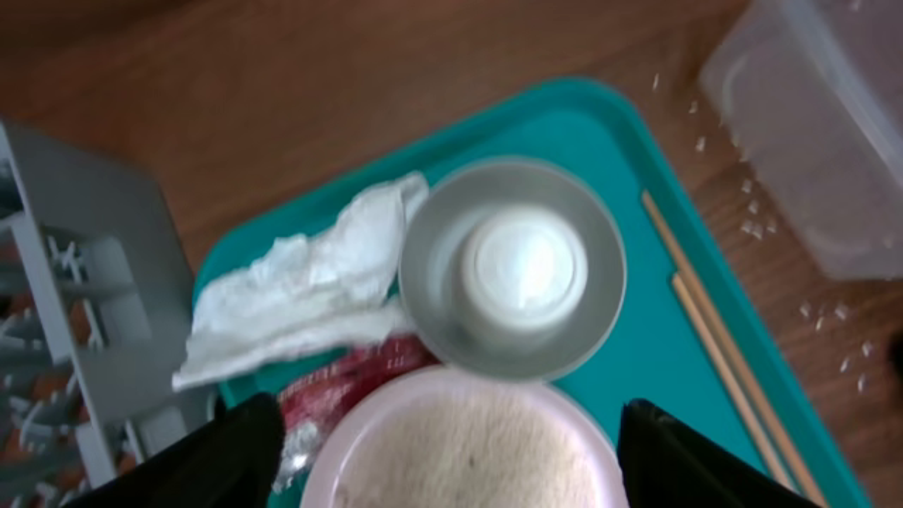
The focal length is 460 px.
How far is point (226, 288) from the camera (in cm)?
27.8
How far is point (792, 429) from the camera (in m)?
0.268
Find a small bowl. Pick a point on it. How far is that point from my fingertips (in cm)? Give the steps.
Where the fingertips would meet: pixel (448, 416), depth ≈ 9.5 cm
Small bowl: pixel (481, 339), depth ≈ 23.9 cm
Ahead = object depth - fingertip depth = 23.9 - 9.5 = 14.4 cm
Right of the fingertips ≈ 1.6 cm
Down from the fingertips ≈ 1.0 cm
Straight-line distance = sqrt(ahead^2 + right^2 + down^2) = sqrt(14.4^2 + 1.6^2 + 1.0^2) = 14.5 cm
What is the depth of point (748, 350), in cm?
27.4
